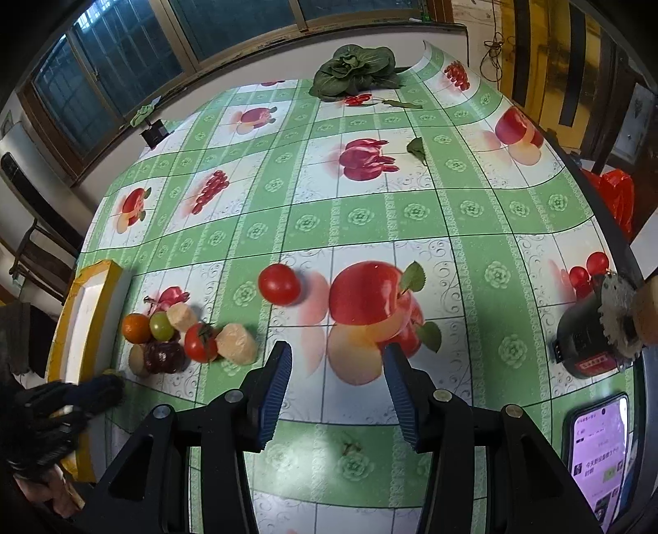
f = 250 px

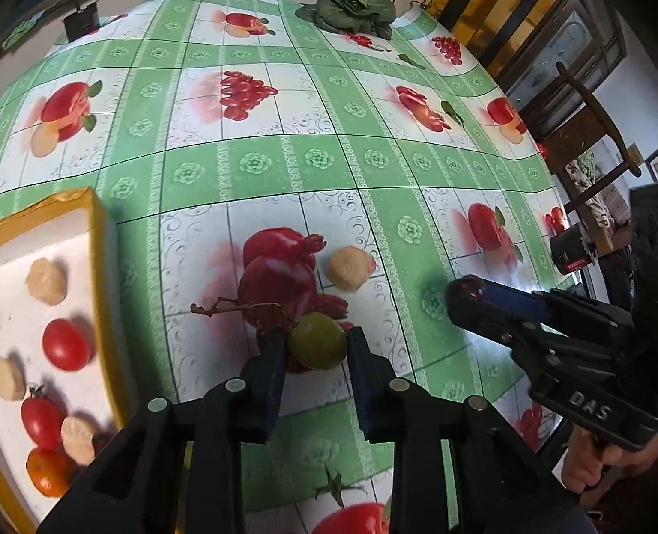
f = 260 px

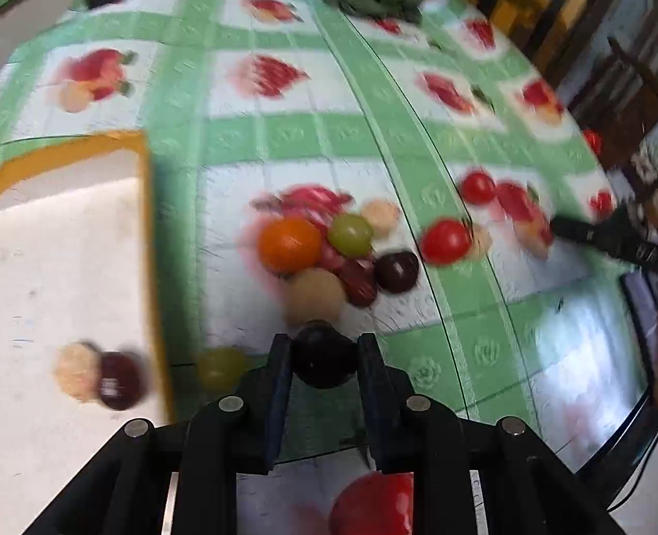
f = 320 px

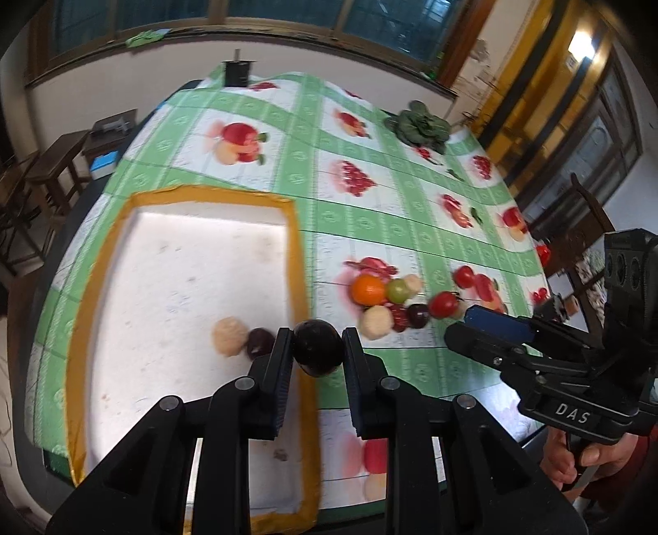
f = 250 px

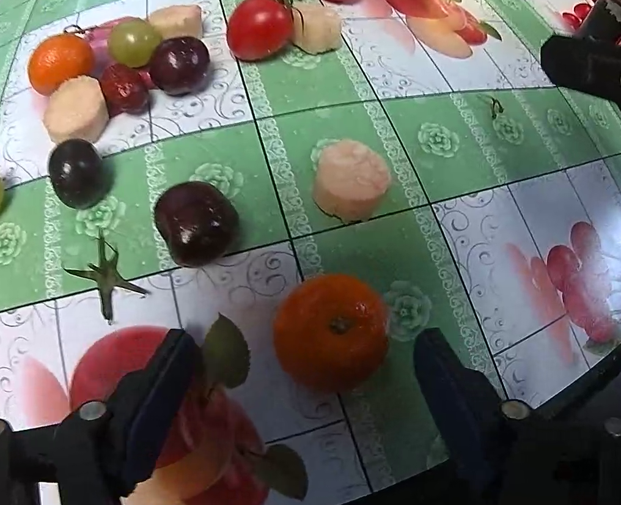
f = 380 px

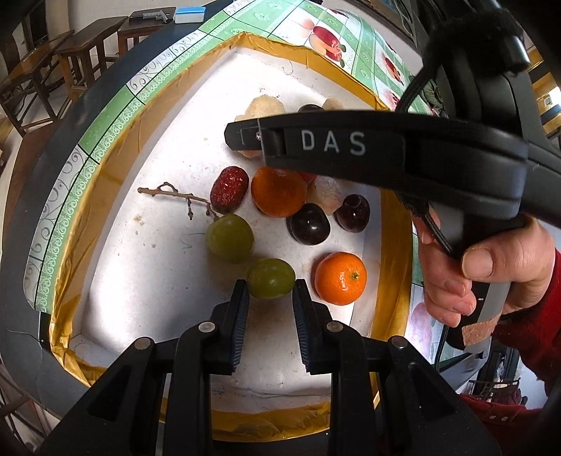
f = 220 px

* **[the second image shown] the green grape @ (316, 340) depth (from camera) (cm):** 10.9
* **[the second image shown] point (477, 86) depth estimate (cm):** 33.1
